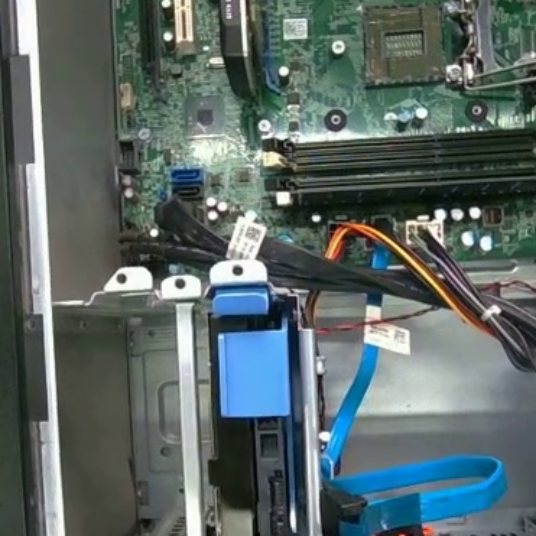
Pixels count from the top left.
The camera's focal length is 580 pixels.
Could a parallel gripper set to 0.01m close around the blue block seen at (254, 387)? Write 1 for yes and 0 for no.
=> 0
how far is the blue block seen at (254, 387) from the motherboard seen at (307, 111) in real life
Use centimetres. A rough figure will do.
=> 20
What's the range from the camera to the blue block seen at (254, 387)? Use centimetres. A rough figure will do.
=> 18
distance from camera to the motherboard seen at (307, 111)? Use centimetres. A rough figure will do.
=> 31
